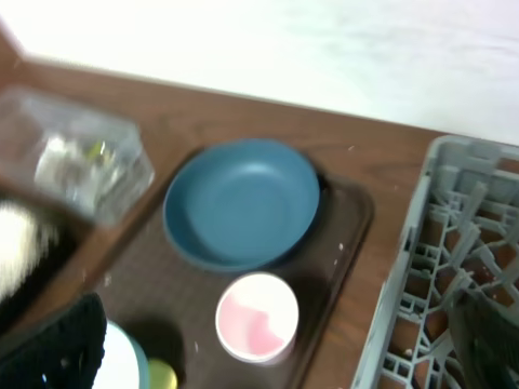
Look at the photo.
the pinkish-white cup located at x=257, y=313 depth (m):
0.381
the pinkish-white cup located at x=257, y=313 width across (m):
0.075
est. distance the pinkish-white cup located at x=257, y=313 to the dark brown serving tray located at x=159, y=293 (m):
0.137
